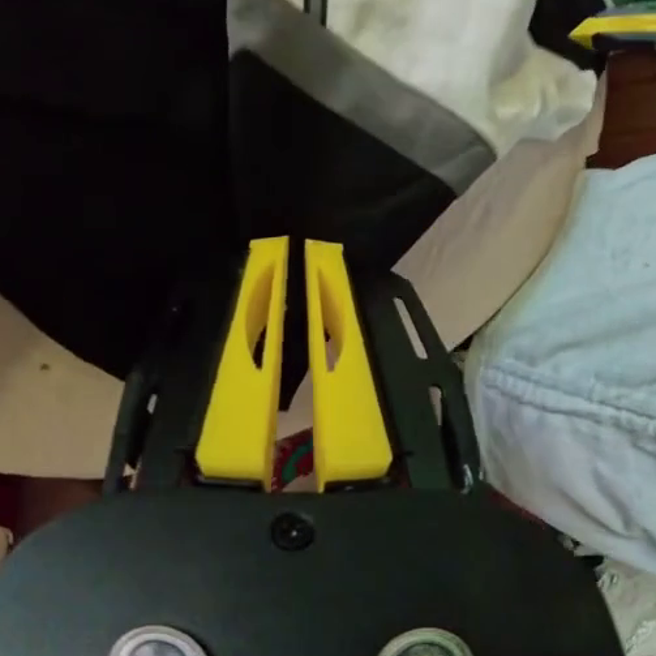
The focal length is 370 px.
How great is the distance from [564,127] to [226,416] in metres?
0.32

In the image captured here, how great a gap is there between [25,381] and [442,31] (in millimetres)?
271

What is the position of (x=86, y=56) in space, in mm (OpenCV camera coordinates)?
(-85, -90, 86)

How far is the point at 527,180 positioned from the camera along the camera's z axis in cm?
24.5

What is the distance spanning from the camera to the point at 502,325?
0.27 metres

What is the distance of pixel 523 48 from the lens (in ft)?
0.56

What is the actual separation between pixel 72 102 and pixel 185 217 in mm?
63

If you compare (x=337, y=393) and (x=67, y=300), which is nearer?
(x=337, y=393)

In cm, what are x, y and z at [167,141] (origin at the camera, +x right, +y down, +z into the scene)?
(-6.1, -6.8, 11.7)

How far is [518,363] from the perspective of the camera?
0.25 meters

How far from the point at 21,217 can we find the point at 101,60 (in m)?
0.07

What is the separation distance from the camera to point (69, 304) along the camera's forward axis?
0.13 m

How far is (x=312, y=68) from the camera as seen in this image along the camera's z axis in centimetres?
13.4

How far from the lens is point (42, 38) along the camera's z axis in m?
0.07

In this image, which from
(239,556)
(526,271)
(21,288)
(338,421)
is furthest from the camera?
(526,271)

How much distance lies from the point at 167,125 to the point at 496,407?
286 mm

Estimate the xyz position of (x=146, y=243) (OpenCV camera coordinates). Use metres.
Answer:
(-0.072, -0.031, 0.131)

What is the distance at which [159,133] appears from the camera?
0.11 metres

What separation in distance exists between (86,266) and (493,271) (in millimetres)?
249

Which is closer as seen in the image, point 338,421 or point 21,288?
point 338,421

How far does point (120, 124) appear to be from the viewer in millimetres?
105

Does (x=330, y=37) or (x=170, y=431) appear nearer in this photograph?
(x=170, y=431)

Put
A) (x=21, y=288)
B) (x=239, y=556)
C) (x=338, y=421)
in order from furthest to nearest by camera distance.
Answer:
(x=21, y=288)
(x=338, y=421)
(x=239, y=556)
